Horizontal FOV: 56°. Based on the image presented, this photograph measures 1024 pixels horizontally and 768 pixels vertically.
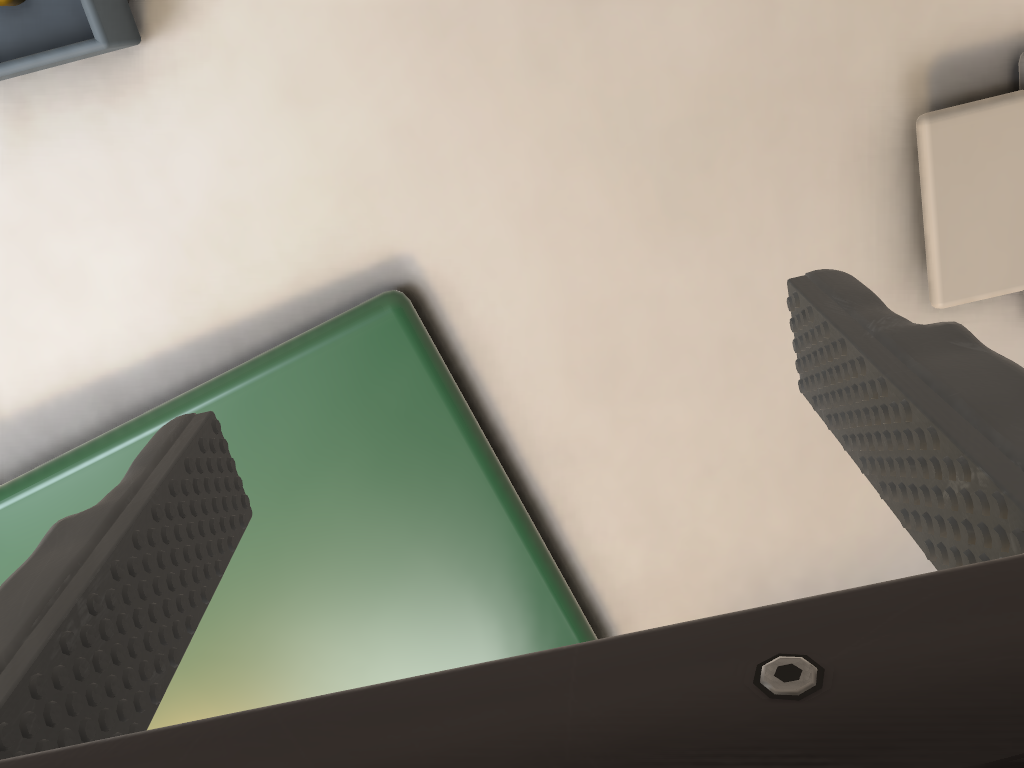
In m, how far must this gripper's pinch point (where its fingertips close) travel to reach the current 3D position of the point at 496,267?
0.272

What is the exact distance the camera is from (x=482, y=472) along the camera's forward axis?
47.2 cm

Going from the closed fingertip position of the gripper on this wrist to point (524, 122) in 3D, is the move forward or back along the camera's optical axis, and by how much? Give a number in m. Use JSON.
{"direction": "forward", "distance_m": 0.241}

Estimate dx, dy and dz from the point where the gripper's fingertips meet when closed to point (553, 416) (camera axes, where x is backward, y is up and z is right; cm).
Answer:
(-29.5, -1.3, 2.2)

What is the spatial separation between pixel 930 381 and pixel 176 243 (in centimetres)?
38.9

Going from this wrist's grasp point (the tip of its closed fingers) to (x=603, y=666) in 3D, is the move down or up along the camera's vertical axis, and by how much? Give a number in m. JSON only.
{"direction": "down", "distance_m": 0.018}

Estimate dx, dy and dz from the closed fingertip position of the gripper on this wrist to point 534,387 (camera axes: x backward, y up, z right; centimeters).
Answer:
(-28.9, 0.2, 1.2)

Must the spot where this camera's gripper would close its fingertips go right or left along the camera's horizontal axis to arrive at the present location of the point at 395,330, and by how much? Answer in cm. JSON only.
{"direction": "left", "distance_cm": 5.3}

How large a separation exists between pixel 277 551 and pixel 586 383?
0.575ft

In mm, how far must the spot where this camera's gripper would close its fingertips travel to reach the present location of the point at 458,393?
277

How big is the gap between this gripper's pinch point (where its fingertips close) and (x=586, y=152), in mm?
271

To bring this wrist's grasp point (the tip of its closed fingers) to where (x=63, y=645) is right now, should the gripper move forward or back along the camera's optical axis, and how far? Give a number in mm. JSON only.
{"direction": "back", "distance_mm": 65}

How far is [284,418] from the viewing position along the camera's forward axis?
454mm

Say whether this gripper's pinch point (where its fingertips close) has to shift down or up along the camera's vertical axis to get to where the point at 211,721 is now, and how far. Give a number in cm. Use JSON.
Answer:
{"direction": "down", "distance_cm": 2.4}

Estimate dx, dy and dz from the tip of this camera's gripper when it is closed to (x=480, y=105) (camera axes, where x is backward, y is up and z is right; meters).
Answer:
(-0.238, 0.126, -0.013)

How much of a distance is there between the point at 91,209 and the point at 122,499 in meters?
0.330

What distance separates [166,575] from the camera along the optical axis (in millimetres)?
152

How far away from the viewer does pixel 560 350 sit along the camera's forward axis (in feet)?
1.534

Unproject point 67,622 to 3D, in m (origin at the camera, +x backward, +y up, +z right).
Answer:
(-0.123, -0.031, -0.057)

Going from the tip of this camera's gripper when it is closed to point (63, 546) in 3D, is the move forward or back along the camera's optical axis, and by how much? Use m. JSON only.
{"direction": "back", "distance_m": 0.044}
